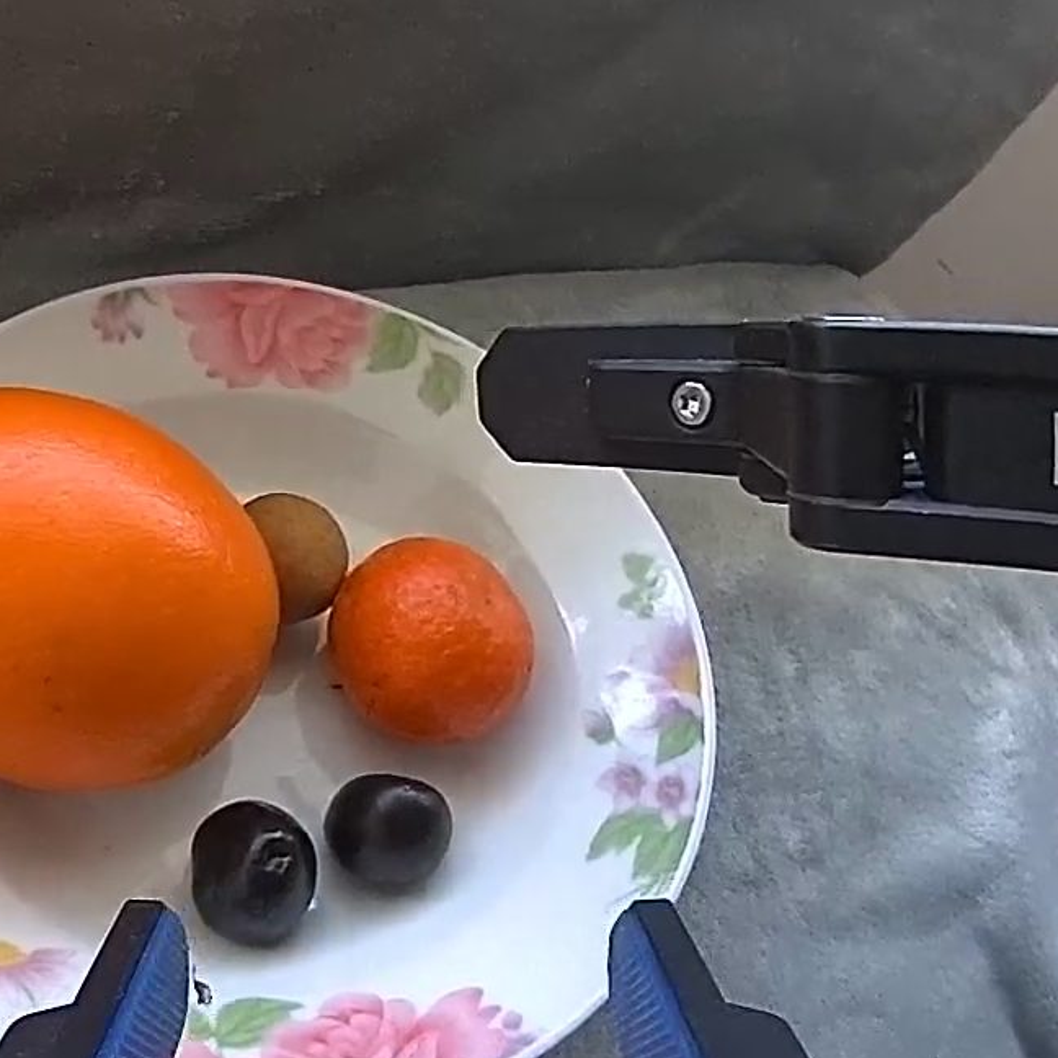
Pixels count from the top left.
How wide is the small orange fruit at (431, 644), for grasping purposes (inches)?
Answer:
1.5 in.
